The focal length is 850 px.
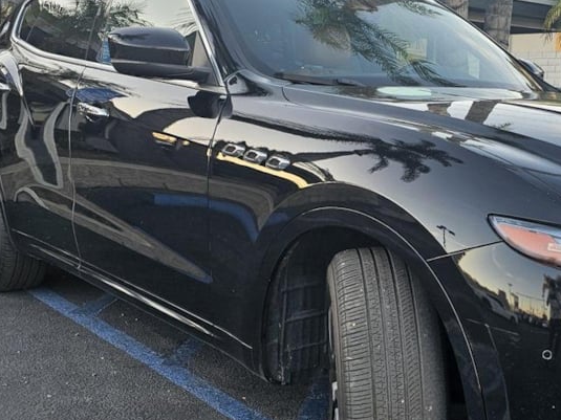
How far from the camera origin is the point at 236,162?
2731mm

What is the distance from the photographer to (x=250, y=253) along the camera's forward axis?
8.71ft

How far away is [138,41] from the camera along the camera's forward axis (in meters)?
2.87

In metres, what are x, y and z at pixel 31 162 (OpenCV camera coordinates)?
(-1.10, -0.21, 4.06)

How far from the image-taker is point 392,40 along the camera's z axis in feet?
10.9

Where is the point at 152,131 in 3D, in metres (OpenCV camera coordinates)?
(-0.45, -0.28, 3.17)

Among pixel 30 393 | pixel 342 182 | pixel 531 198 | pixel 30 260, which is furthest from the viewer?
pixel 30 260

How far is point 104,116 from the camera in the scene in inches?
137

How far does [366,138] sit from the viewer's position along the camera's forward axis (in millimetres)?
2360

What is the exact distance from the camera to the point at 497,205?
1.97 m

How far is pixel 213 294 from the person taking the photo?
2866 mm

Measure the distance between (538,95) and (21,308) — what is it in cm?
293

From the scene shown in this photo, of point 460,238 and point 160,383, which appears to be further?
point 160,383

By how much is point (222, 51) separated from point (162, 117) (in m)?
0.34

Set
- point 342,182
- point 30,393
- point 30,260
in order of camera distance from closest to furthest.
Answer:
point 342,182 → point 30,393 → point 30,260

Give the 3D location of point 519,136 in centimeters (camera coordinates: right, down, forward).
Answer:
(63, -20, 221)

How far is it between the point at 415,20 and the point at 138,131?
1234 mm

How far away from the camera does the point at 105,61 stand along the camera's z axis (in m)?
3.69

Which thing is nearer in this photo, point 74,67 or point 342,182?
point 342,182

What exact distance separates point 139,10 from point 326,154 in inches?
59.0

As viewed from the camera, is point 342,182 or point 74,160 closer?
point 342,182

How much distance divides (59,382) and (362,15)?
1928 mm

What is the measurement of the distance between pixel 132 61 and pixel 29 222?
1.52 m
